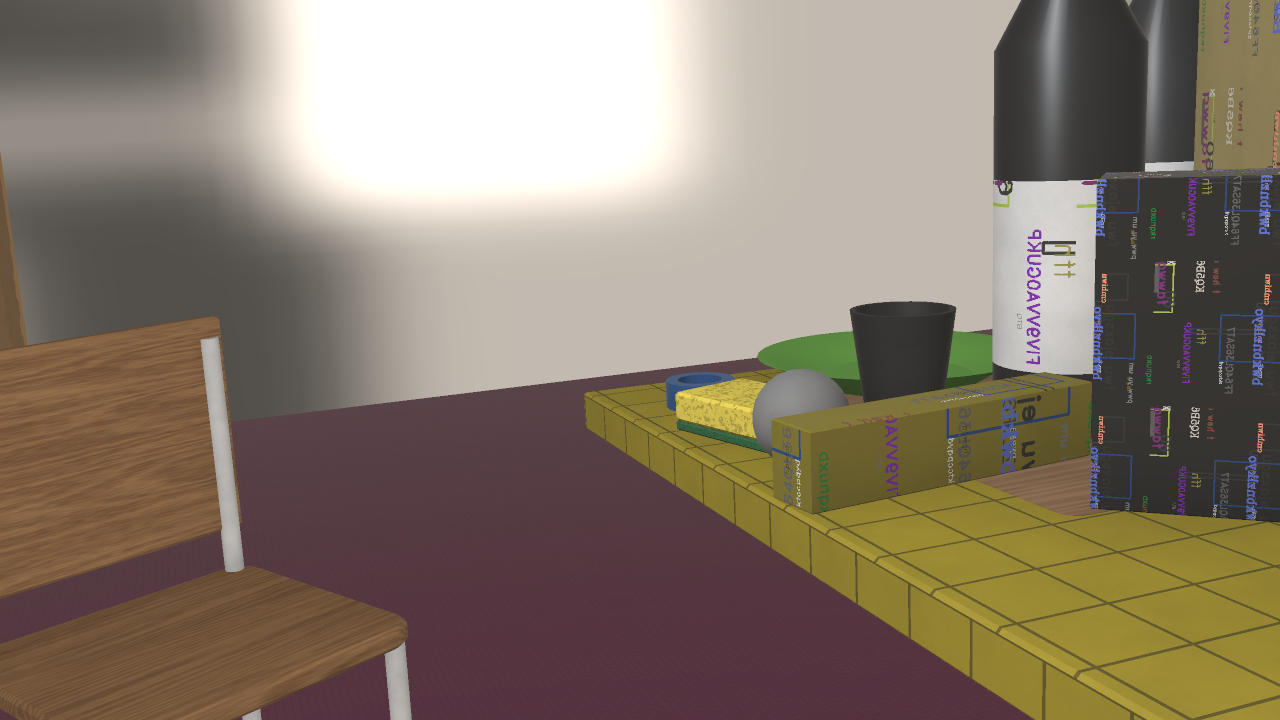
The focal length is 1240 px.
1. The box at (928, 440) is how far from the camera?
65.5 cm
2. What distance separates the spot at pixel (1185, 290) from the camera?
58.0 cm
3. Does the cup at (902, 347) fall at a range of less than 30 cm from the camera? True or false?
false
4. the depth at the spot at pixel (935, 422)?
65.5 cm
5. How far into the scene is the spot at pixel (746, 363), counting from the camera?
570.4 cm
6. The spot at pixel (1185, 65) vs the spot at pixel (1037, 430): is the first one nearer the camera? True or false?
false
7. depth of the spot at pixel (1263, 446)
58.0 cm
